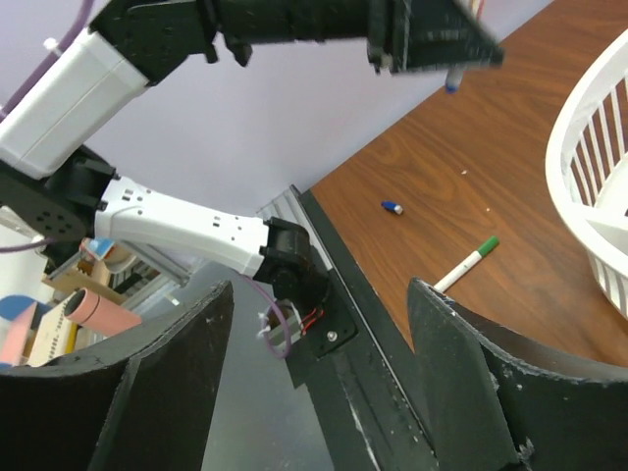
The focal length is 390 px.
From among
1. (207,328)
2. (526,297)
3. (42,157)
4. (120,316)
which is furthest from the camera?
(120,316)

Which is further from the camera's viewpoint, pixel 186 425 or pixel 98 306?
pixel 98 306

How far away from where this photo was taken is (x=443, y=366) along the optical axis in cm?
10.4

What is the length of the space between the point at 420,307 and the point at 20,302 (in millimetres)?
2800

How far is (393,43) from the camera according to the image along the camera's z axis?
274 millimetres

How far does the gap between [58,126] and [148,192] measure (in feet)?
0.409

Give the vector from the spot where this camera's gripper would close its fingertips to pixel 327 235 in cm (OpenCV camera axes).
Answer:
(1.1, -2.8, 52.9)

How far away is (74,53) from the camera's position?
0.291m

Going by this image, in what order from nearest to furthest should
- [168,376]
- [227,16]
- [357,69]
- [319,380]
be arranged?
[168,376]
[227,16]
[319,380]
[357,69]

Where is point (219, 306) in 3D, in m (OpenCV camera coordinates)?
(-0.034, 0.022, 0.129)

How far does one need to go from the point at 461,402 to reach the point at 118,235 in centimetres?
43.4

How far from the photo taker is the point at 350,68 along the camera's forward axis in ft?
2.301

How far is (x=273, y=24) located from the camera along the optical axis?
0.272m

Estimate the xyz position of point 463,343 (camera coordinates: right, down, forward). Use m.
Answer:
(0.033, 0.024, 0.090)

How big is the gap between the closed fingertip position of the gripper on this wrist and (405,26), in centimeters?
21.4

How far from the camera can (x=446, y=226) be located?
554mm

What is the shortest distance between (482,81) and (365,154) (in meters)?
0.244

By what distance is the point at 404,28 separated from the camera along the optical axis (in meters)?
0.268

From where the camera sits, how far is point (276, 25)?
273mm

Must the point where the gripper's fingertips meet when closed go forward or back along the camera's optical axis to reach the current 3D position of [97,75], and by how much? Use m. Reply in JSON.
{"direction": "forward", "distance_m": 0.153}

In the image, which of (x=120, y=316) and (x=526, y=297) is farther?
(x=120, y=316)

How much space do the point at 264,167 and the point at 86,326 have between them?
46.0 cm

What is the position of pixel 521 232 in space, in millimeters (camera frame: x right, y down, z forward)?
(253, -12, 487)

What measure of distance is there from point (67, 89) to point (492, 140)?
0.556 meters

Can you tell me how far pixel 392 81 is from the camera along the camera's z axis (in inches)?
29.21

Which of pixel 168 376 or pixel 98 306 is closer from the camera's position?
pixel 168 376

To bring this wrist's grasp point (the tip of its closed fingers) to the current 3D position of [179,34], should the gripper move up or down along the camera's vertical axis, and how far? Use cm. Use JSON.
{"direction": "up", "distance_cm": 16.4}
